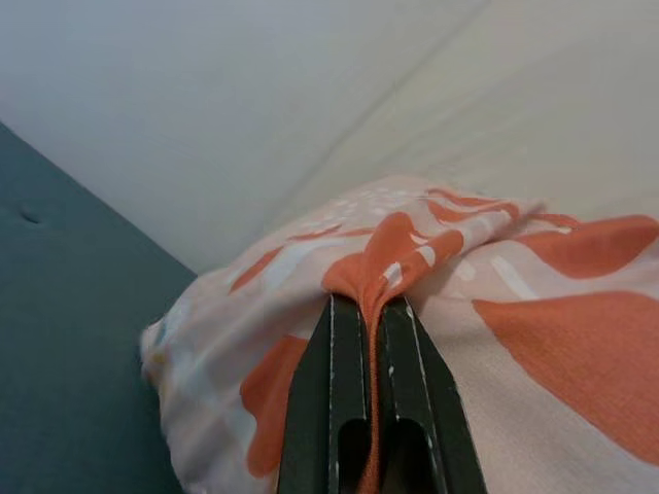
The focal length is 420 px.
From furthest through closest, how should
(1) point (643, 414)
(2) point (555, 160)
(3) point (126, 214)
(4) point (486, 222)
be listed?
(3) point (126, 214)
(2) point (555, 160)
(4) point (486, 222)
(1) point (643, 414)

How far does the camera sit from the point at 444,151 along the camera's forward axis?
1.962 ft

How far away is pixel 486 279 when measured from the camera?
12.7 cm

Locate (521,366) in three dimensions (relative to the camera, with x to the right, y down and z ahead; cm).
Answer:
(4.7, 2.9, 10.3)

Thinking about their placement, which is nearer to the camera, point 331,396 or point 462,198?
point 331,396

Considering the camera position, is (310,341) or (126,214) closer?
(310,341)

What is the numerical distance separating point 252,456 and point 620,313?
117 millimetres

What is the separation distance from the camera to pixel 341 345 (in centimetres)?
8.0

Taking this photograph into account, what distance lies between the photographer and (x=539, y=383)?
99mm

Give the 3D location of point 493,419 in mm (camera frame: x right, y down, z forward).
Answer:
(36, 38, 93)

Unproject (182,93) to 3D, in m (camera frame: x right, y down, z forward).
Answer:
(-0.244, -0.258, 0.703)

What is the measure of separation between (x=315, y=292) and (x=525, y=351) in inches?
2.18

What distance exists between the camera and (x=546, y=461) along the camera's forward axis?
0.285 feet

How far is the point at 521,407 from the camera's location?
0.095 metres

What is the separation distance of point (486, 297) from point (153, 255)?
0.682 m

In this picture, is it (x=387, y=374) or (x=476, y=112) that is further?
(x=476, y=112)

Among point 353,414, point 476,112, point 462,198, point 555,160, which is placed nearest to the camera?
point 353,414

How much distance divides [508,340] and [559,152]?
15.72 inches

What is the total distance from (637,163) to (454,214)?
29.6 cm

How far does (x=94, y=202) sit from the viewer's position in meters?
0.683

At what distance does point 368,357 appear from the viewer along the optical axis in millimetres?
79

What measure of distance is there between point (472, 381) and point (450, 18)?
926mm

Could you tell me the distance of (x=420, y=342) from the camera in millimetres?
83
